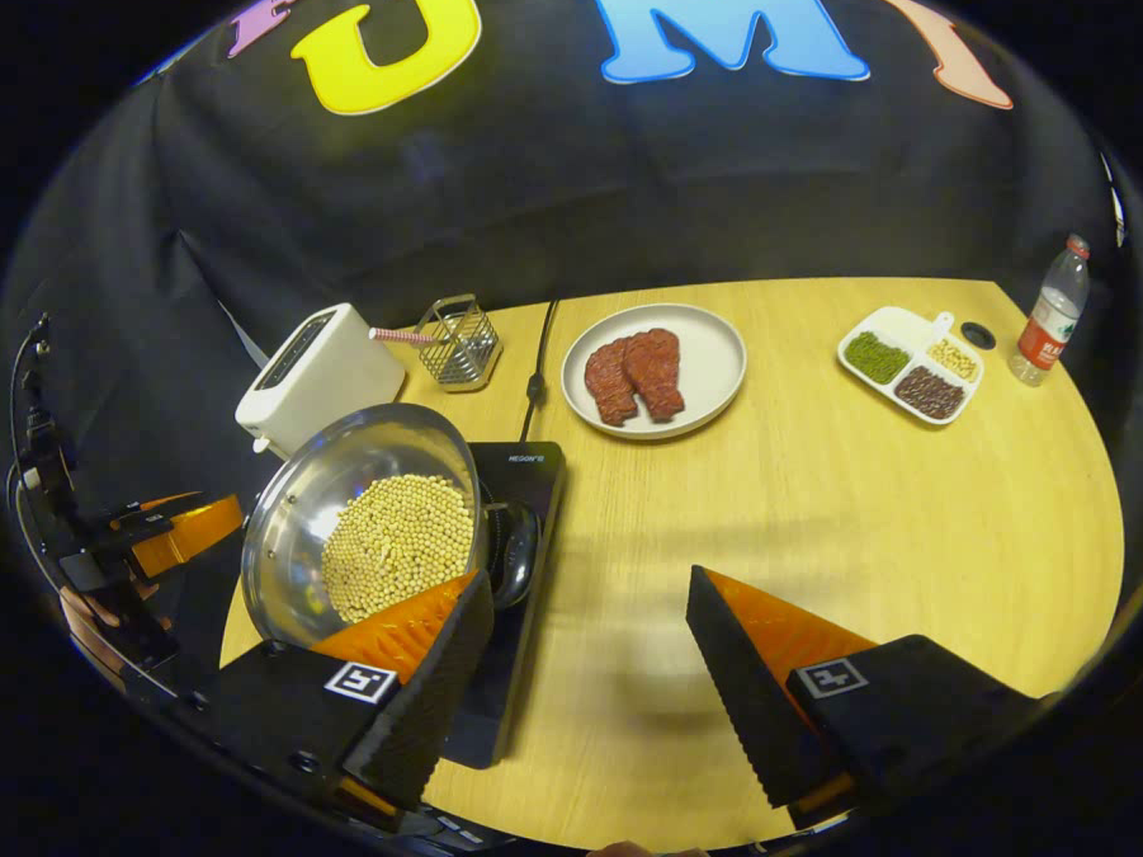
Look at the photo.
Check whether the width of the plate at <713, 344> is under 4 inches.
nope
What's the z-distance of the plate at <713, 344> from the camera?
18.0 inches
